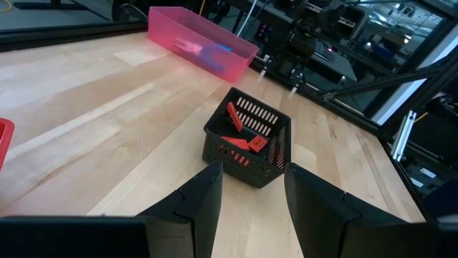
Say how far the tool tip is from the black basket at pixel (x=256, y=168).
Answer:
Close to 6.7 inches.
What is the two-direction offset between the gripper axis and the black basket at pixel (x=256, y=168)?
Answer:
Move 0.8 inches to the right and 3.2 inches down.
